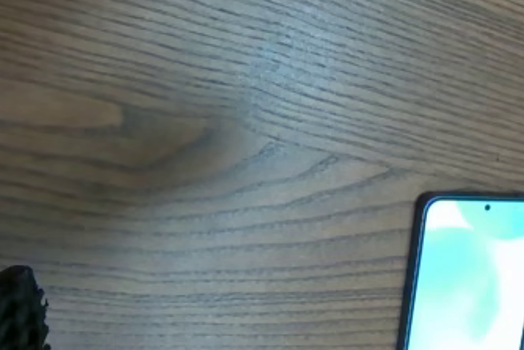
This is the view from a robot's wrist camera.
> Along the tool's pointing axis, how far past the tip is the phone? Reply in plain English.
Estimated 12.8 centimetres.
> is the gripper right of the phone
No
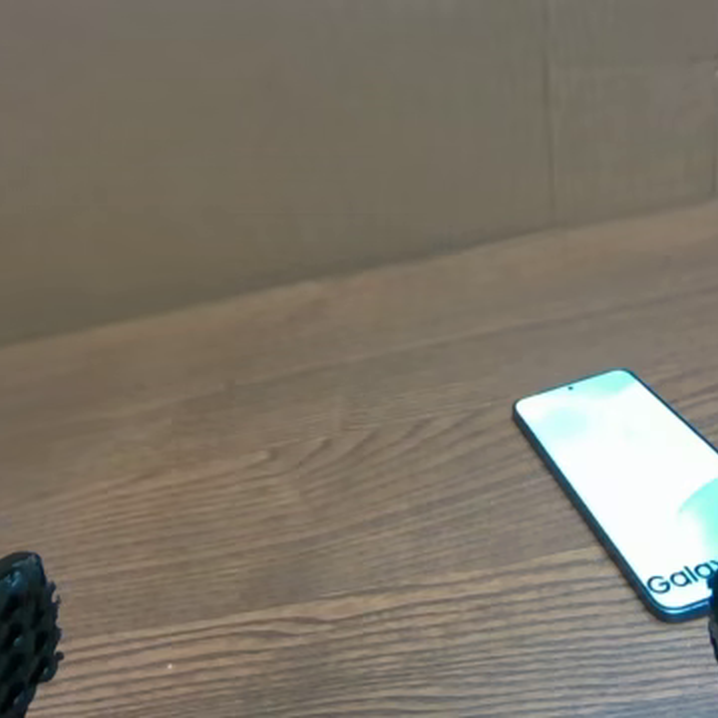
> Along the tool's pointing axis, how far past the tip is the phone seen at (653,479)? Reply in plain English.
Estimated 17.9 centimetres.
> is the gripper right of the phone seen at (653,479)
No
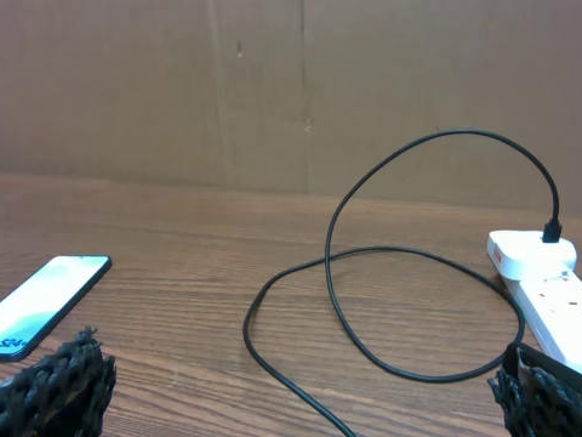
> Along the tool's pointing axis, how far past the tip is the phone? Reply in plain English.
Estimated 24.6 centimetres.
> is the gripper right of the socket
No
